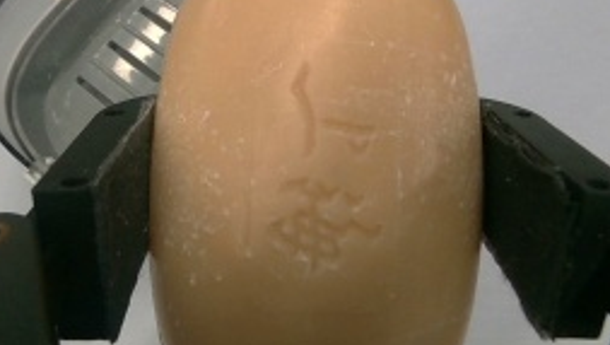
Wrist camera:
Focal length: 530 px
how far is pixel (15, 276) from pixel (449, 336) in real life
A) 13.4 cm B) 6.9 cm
B

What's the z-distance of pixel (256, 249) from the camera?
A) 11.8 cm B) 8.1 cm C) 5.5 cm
B

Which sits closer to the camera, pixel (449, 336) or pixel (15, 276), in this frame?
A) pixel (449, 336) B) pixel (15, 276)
B

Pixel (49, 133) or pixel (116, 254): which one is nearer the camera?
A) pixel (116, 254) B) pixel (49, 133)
A

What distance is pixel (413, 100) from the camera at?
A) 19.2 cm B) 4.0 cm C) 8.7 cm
C

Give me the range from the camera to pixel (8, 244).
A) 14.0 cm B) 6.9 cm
B

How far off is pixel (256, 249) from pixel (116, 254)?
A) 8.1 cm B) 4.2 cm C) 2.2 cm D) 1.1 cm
C

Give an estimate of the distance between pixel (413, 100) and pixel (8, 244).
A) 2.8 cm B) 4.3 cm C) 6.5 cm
C

